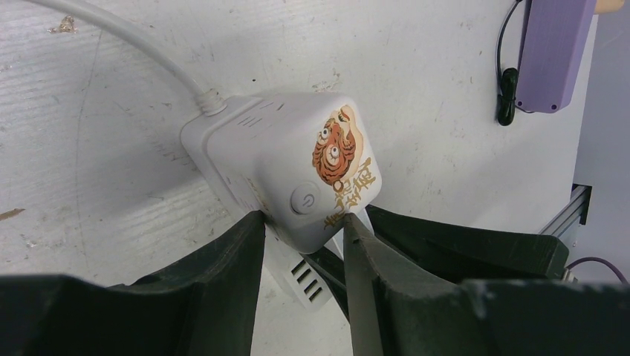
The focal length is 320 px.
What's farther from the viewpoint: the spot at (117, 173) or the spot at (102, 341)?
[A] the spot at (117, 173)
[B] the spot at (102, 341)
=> [A] the spot at (117, 173)
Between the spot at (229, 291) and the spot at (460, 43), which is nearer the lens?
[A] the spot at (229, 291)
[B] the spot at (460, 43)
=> [A] the spot at (229, 291)
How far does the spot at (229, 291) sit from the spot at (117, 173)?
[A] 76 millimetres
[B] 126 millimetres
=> [B] 126 millimetres
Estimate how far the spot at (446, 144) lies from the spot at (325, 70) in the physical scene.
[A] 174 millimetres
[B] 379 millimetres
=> [A] 174 millimetres
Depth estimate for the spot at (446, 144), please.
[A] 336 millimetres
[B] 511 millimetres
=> [A] 336 millimetres
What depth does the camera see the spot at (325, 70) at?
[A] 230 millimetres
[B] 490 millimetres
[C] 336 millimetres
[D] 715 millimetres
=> [A] 230 millimetres
